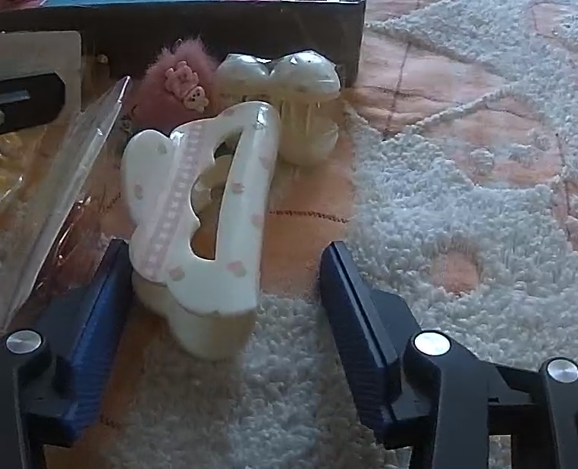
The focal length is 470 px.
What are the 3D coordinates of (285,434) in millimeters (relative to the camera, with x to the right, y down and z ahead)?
(0, 48, 105)

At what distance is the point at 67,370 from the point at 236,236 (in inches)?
1.94

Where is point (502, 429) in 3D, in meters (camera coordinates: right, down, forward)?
(0.039, 0.037, 0.074)

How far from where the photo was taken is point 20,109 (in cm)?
12.4

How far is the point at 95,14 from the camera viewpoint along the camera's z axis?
165mm

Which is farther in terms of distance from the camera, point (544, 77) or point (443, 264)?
point (544, 77)

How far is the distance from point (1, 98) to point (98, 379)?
91 mm

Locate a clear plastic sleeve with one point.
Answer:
(73, 186)

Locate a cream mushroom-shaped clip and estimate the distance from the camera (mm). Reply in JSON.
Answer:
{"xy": [293, 102], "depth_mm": 144}

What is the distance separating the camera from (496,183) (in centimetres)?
15.5

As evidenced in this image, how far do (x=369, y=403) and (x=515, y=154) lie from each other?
126 millimetres

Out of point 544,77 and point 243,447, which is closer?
point 243,447

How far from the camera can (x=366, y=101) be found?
187mm

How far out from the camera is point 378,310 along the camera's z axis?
0.097m

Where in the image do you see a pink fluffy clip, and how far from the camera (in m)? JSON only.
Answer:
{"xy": [179, 83], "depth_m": 0.146}

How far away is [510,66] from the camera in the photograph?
20.6cm

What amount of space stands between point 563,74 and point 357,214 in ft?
0.498

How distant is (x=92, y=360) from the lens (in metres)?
0.082

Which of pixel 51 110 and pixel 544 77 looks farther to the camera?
pixel 544 77

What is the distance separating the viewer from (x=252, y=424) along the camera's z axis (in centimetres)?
10.6
